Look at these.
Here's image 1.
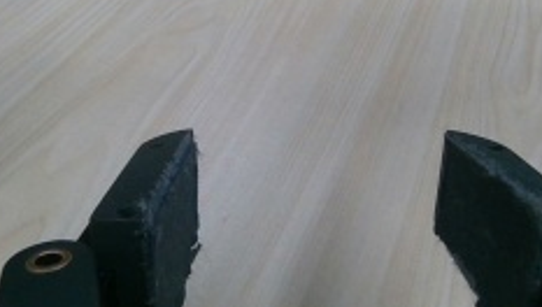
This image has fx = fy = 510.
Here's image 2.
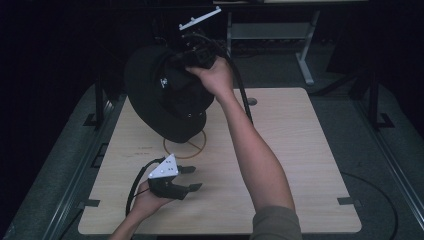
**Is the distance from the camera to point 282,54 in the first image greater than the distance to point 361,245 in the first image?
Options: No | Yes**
Yes

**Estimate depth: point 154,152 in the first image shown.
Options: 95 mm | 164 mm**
95 mm

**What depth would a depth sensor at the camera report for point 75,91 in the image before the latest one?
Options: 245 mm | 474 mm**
245 mm

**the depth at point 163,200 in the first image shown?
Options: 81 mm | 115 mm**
81 mm

